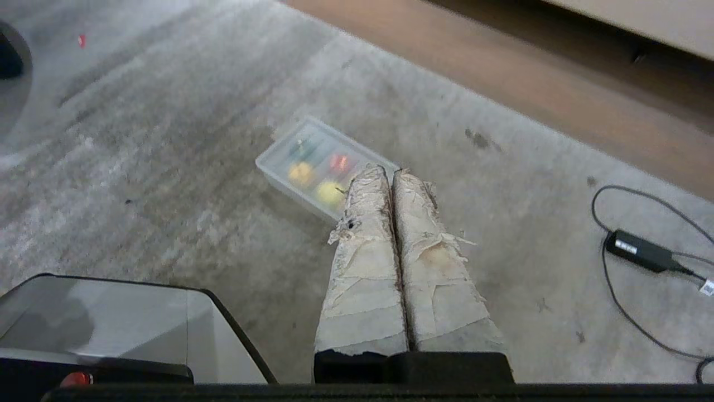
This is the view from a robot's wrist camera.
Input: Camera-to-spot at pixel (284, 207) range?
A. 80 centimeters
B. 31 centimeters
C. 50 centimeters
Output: A
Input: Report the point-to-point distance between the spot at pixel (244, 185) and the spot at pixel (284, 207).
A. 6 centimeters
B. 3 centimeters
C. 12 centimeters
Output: C
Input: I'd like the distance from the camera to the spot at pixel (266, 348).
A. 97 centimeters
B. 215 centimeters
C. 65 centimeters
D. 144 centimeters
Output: C
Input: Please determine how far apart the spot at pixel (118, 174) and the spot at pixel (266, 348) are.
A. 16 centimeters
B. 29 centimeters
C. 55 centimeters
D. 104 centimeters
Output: C
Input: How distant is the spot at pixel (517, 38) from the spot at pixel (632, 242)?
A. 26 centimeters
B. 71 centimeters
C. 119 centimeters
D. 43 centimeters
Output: B
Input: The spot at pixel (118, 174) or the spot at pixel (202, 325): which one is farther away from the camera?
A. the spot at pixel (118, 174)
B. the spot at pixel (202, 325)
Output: A
